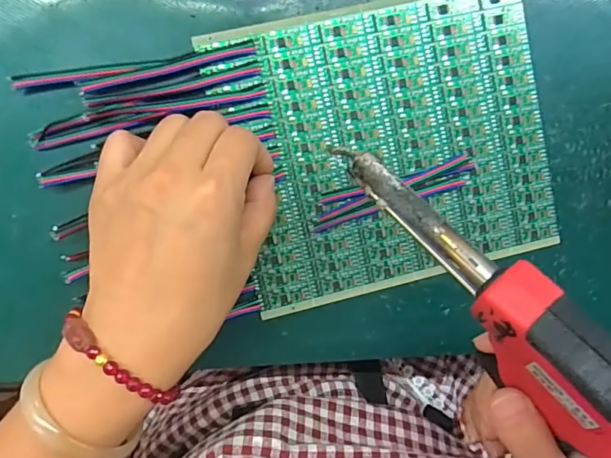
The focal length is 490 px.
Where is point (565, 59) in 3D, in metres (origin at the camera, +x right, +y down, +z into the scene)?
(0.158, -0.103, 0.298)

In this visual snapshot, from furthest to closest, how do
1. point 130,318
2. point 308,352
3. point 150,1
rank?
point 308,352 > point 150,1 > point 130,318

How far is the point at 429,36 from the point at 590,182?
0.458ft

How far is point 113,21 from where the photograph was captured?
0.892ft

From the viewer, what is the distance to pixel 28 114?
271 millimetres

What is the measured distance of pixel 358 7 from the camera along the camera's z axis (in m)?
0.285

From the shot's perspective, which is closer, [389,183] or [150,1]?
[389,183]

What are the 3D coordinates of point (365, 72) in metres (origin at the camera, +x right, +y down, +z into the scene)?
(0.035, -0.091, 0.288)

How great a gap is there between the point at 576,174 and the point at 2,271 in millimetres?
346

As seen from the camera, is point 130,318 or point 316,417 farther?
point 316,417

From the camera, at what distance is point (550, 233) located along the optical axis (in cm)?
31.0

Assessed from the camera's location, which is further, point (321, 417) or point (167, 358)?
point (321, 417)

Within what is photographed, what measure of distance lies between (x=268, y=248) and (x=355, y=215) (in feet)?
0.183

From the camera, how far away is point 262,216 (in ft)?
0.847

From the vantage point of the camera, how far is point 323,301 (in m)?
0.299

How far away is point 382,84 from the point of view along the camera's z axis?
0.952ft

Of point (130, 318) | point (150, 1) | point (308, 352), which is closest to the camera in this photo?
point (130, 318)

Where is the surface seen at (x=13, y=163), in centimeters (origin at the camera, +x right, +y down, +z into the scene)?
(-15.8, -3.5, 27.1)

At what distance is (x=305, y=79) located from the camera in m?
0.285

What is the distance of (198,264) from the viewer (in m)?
0.213

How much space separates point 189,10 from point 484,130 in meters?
0.184

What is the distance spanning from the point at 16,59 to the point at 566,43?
31.4 centimetres

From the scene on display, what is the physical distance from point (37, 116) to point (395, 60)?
0.664ft
